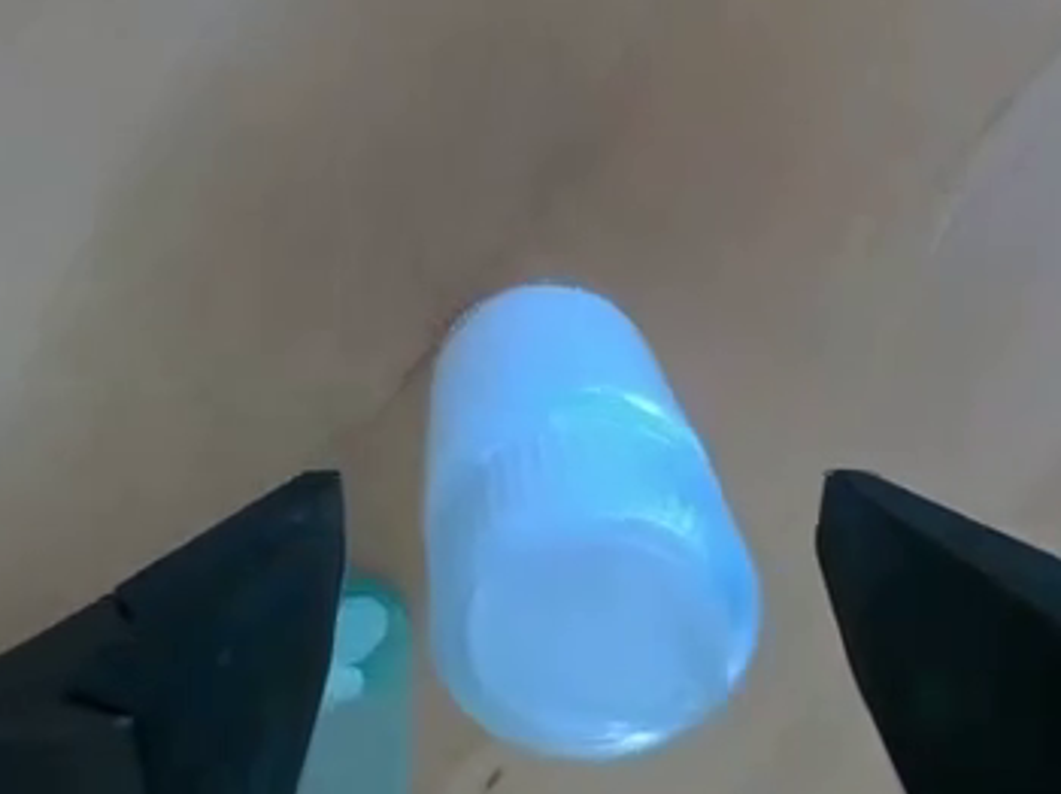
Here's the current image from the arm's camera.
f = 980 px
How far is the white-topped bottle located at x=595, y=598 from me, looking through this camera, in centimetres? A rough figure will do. 9 cm from the camera.
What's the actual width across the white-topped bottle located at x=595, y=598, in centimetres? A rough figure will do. About 3 cm, judging by the image.
